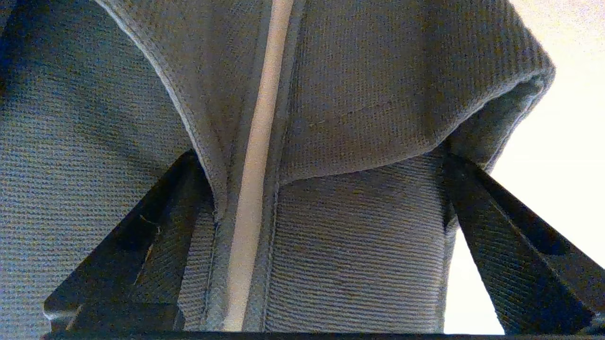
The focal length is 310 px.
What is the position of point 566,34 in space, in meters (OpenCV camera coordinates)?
(0.145, -0.076, 0.167)

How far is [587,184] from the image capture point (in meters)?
0.166

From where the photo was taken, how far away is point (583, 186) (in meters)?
0.165

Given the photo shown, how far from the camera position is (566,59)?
0.166 metres

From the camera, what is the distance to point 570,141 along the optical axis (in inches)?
6.50

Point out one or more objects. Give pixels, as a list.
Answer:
- slippers (359,156)

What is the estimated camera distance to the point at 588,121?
16.7 centimetres

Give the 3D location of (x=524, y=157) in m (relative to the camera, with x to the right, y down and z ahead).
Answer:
(0.117, -0.007, 0.160)

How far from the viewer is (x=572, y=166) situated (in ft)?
0.541

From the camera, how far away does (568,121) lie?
165mm

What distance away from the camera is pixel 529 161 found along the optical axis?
0.160 m
